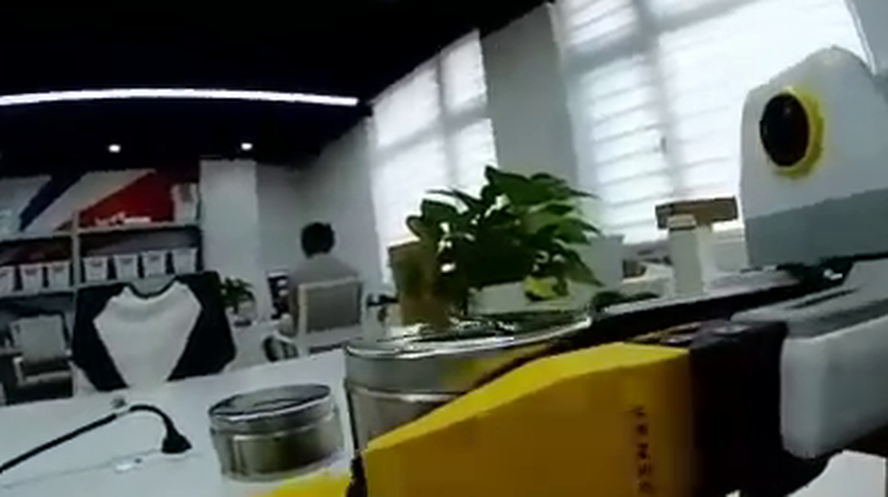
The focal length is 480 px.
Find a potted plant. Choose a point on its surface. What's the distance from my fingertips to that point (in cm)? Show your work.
Where the fingertips would meet: at (483, 447), depth: about 12.4 cm
Potted plant: at (505, 245), depth: about 88.2 cm
Forward = object depth - fingertip depth = 88.2 - 12.4 = 75.8 cm
Right of the fingertips: about 2.7 cm
Down from the fingertips: about -8.3 cm
Distance = sqrt(forward^2 + right^2 + down^2) = sqrt(75.8^2 + 2.7^2 + (-8.3)^2) = 76.3 cm
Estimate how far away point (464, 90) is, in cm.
339.1
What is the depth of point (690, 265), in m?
0.985
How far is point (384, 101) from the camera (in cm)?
417.5
